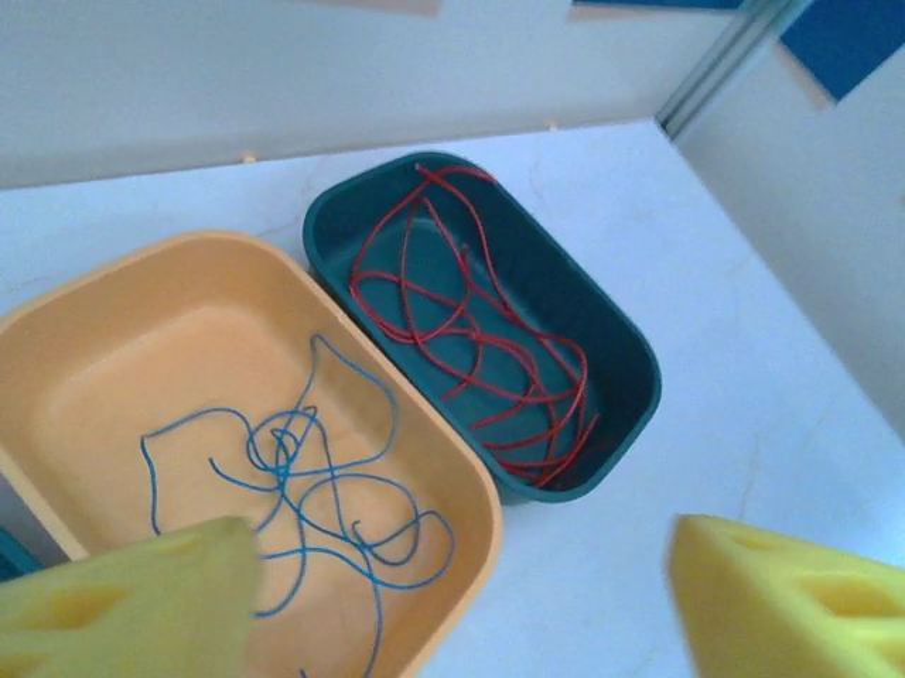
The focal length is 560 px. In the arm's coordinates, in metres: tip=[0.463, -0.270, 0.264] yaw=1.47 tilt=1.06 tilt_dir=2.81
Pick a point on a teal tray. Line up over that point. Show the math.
Teal tray: at (555, 295)
Going straight down, the gripper lands at: (290, 644)
Error right in the picture ≈ 0.155 m
Error up in the picture ≈ 0.232 m
Picture right, in the arm's axes = (cos(yaw), sin(yaw)) = (cos(1.47), sin(1.47)) = (0.101, 0.995)
Picture up, in the arm's axes = (-sin(yaw), cos(yaw)) = (-0.995, 0.101)
Move = error right × picture right + error up × picture up = 0.155 × (0.101, 0.995) + 0.232 × (-0.995, 0.101) = (-0.215, 0.178) m
New position = tip + move = (0.463, -0.270) + (-0.215, 0.178) = (0.248, -0.092) m
Length of the move = √((-0.215)² + 0.178²) = 0.279 m
Already lined up (within 0.02 m)? 0.279 ≥ 0.02, so no
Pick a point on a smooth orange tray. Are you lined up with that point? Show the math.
Smooth orange tray: at (200, 321)
Going straight down, the gripper lands at: (290, 644)
Error right in the picture ≈ -0.081 m
Error up in the picture ≈ 0.173 m
Picture right, in the arm's axes = (cos(yaw), sin(yaw)) = (cos(1.47), sin(1.47)) = (0.101, 0.995)
Picture up, in the arm's axes = (-sin(yaw), cos(yaw)) = (-0.995, 0.101)
Move = error right × picture right + error up × picture up = -0.081 × (0.101, 0.995) + 0.173 × (-0.995, 0.101) = (-0.180, -0.063) m
New position = tip + move = (0.463, -0.270) + (-0.180, -0.063) = (0.283, -0.333) m
Length of the move = √((-0.180)² + (-0.063)²) = 0.191 m
Lined up (within 0.02 m)? 0.191 ≥ 0.02, so no
